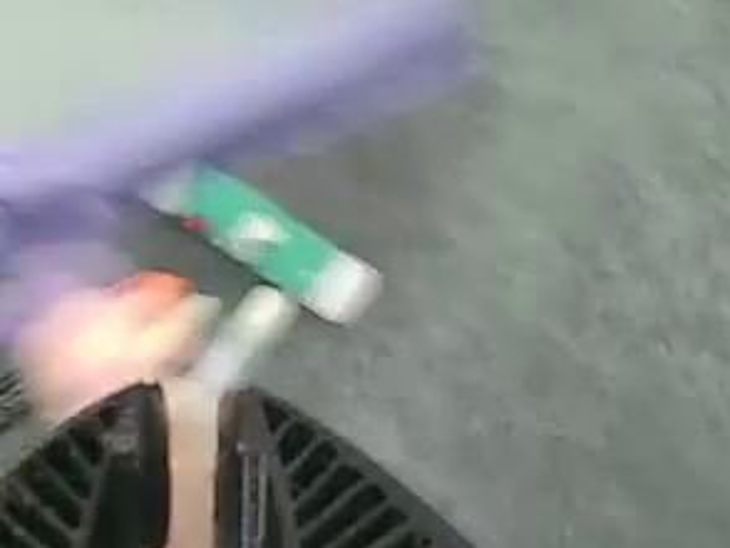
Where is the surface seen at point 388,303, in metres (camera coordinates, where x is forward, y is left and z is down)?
(0.356, -0.007, 0.009)

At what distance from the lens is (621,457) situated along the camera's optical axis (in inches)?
14.40

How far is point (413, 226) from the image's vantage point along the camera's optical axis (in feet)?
1.200

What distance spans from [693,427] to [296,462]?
0.283 meters

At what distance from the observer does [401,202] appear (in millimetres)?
367

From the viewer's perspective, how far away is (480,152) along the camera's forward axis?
1.249 feet

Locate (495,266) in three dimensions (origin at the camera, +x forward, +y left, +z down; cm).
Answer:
(37.1, -4.3, -0.3)

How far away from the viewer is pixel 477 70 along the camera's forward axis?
389mm

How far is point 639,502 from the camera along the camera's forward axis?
36.3cm

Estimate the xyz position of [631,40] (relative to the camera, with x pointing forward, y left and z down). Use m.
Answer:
(0.412, -0.096, -0.085)

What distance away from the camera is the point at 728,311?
15.45 inches

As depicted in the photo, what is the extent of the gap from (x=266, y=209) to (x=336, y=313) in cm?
3.8

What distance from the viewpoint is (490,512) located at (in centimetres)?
34.8

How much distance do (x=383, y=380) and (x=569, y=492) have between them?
0.223 feet

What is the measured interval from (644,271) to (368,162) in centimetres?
10.1

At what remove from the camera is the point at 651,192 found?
15.62 inches
